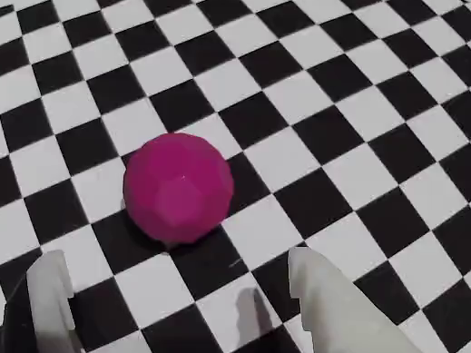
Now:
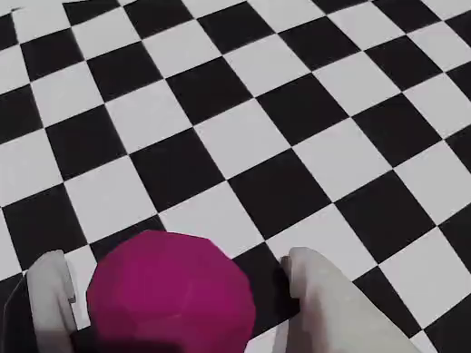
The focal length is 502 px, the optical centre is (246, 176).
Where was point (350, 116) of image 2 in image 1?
[304, 69]
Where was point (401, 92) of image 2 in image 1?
[344, 52]
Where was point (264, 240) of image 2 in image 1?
[242, 150]
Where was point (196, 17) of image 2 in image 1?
[195, 2]
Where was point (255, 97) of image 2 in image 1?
[237, 57]
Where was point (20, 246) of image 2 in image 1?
[69, 159]
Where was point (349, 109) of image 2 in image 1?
[304, 65]
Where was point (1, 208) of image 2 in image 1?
[54, 135]
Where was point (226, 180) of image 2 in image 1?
[216, 112]
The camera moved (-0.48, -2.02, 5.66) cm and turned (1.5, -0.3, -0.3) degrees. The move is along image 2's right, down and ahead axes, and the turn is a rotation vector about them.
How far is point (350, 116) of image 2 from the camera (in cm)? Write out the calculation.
Same point in image 1: (304, 69)
Lens distortion: small
Without the rotation = (304, 69) rotated by (-1.5, 0.3, 0.3) degrees = (307, 83)
Parallax in x = 307 - 350 = -43 px
Pixels from centre = 307 - 246 = 61 px
Depth = (focal length * move right - pixels from centre * move ahead) / parallax = (502 * (-0.48) - 61 * 5.66) / (-43) = (-240.96 - 345.26) / (-43) = -586.22 / (-43) = 13.6 cm
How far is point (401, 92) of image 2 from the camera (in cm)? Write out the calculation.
Same point in image 1: (344, 52)
Lens distortion: too large to triangulate
Depth ~ 14.3 cm
